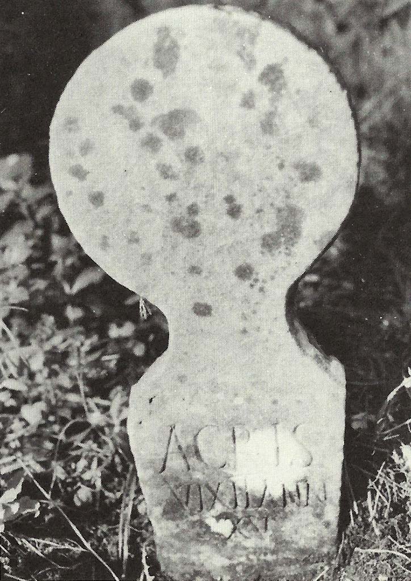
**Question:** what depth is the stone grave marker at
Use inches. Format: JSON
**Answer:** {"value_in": 36}

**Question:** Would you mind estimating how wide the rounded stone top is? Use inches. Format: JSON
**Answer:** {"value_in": 11}

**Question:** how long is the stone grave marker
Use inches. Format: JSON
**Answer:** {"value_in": 22}

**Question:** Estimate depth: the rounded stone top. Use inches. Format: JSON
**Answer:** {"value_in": 34}

